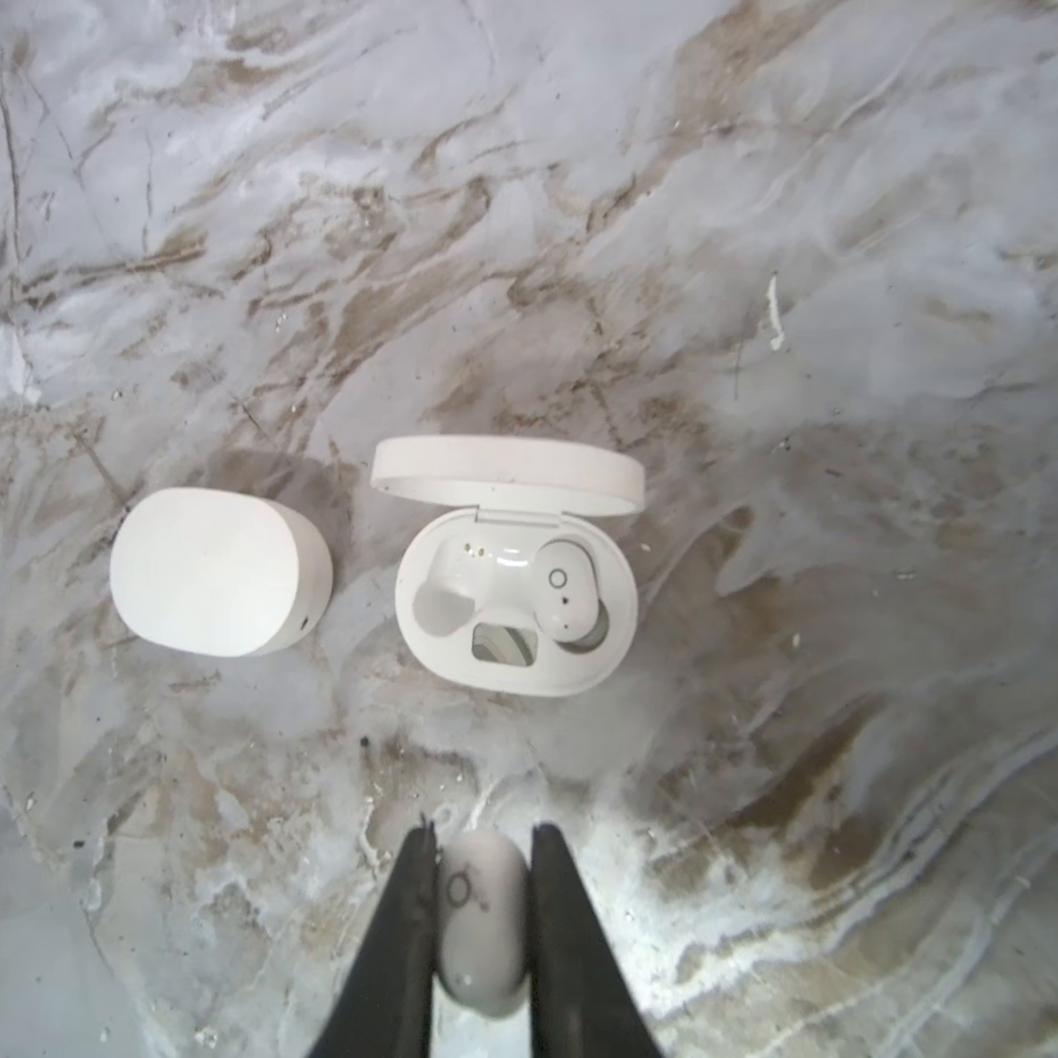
### If someone assumed the earbud at column 565, row 583 was exactly as large as the white charging case at column 595, row 486, would they overestimate or underestimate the size of the earbud at column 565, row 583?
Overestimate.

### Claim one: the white charging case at column 595, row 486 is longer than the earbud at column 565, row 583. Claim two: the white charging case at column 595, row 486 is shorter than the earbud at column 565, row 583. Which one can be accepted, claim one or claim two?
Claim one.

